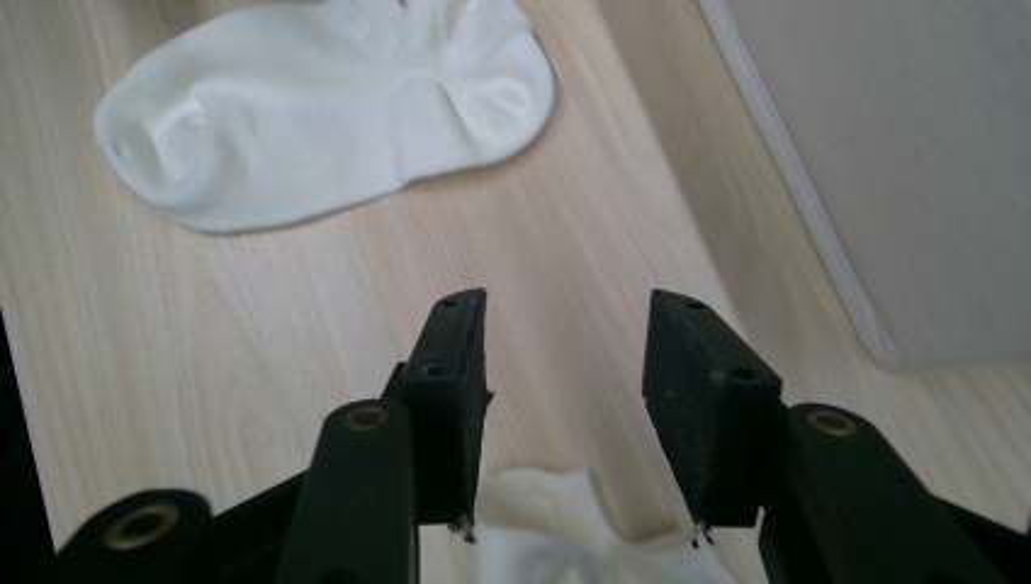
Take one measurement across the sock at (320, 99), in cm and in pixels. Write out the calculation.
Real size ≈ 15.8 cm
Endpoints: (110, 162), (534, 35)
Apparent size = √((534 − 110)² + (162 − 35)²) = 443 px
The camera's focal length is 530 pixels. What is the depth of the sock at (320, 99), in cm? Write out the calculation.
Distance = focal length × real size ÷ apparent size = 530 × 15.8 ÷ 443 = 18.9 cm
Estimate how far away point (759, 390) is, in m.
0.069
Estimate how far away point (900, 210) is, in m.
0.144
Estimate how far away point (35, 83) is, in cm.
20.4
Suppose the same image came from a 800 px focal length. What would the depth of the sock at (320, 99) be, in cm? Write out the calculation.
Distance = focal length × real size ÷ apparent size = 800 × 15.8 ÷ 443 = 28.5 cm
